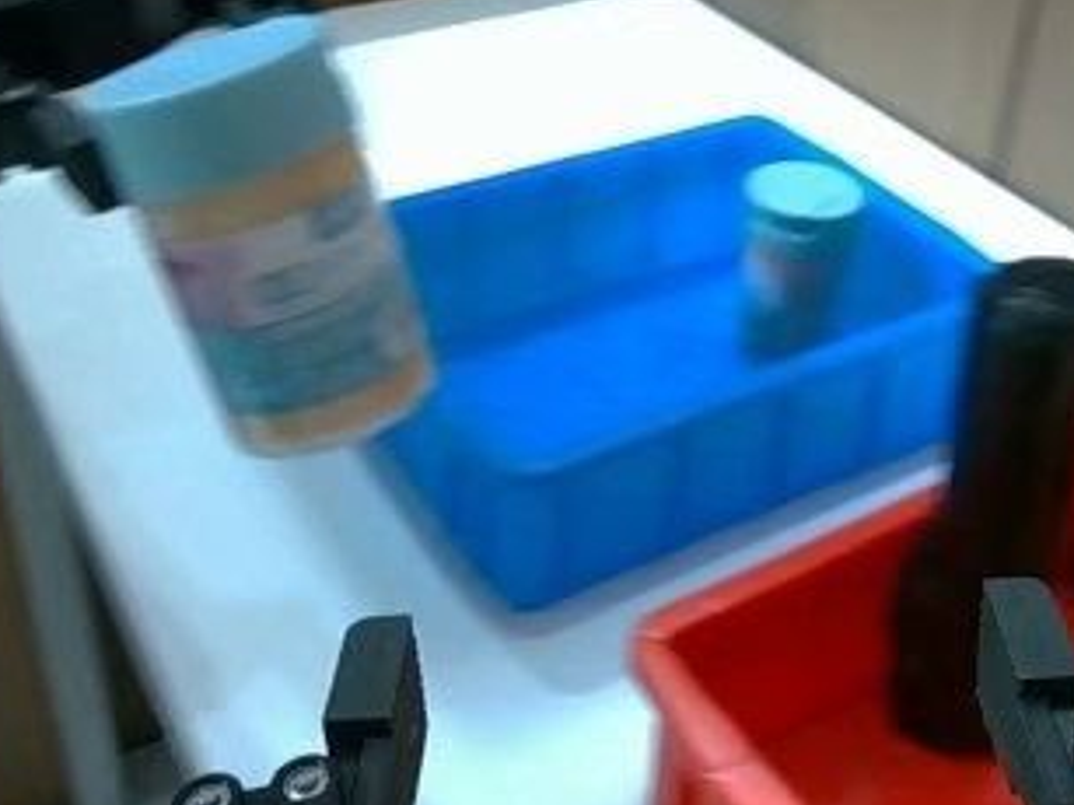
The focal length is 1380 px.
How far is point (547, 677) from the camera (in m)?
0.451
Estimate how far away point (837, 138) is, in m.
0.811
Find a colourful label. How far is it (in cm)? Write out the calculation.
Pixel: (299, 309)
Edge pixels: (198, 337), (403, 276)
Apparent size = sqrt((403 - 198)^2 + (337 - 276)^2) = 214 px
True size: about 4.2 cm
Distance = focal length * true size / apparent size = 1380 * 4.2 / 214 = 27.1 cm
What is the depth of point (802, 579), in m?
0.402
